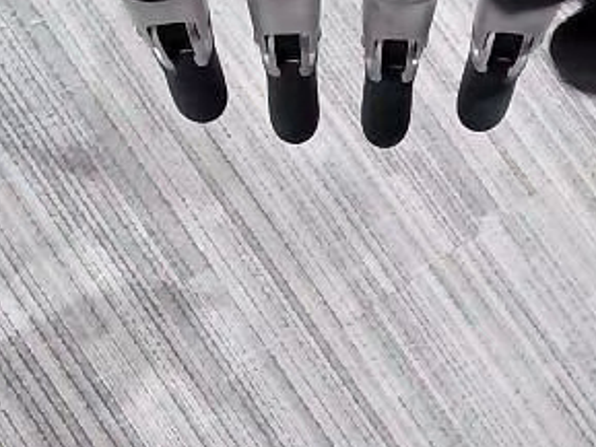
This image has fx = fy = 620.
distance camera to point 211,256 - 24 in.
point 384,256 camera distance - 25 in.
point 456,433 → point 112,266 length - 14 in.
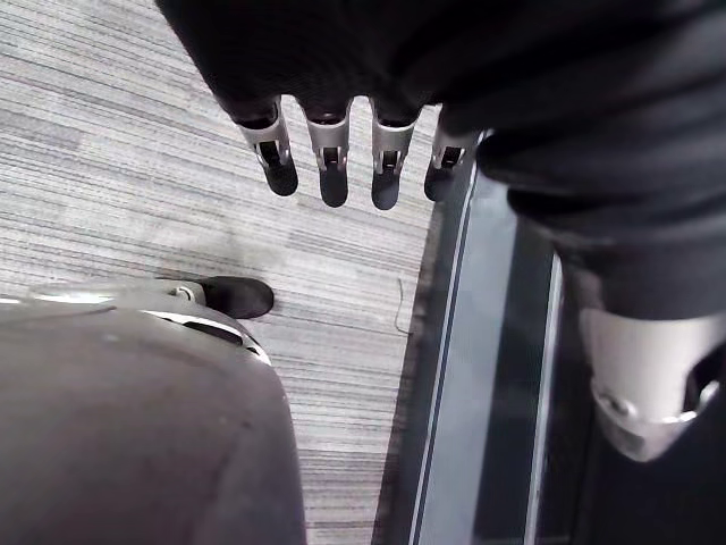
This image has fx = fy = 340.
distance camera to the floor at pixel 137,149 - 20 in.
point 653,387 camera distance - 3 in.
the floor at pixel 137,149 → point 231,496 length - 23 in.
